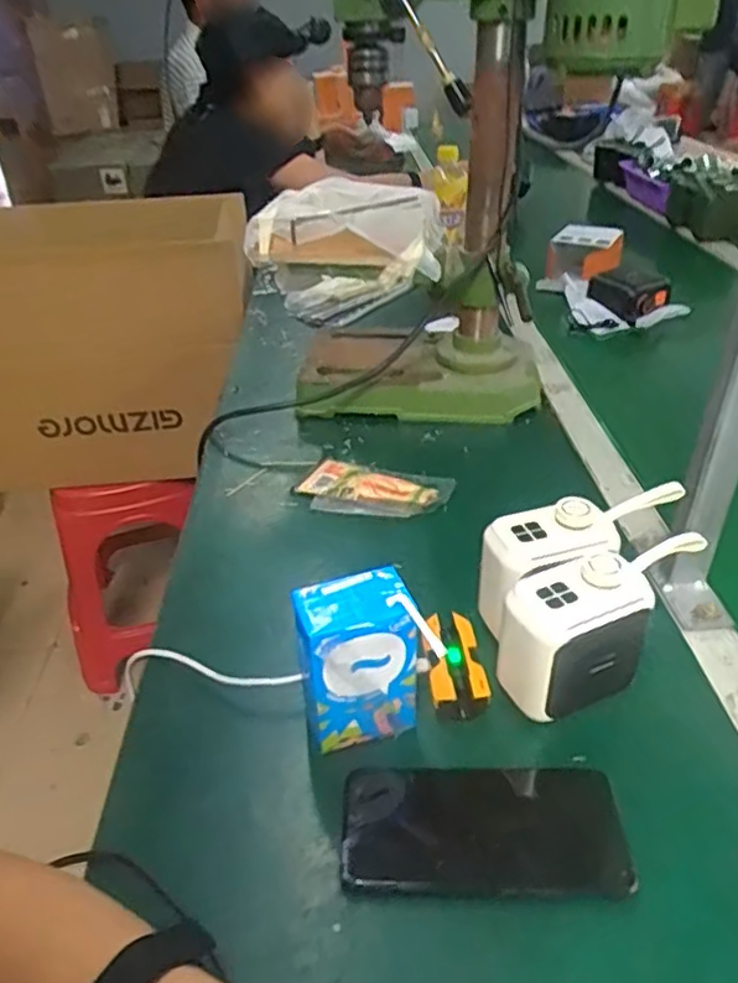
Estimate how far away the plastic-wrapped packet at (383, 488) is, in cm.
69.8
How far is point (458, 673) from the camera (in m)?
0.48
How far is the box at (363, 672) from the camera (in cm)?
44.3
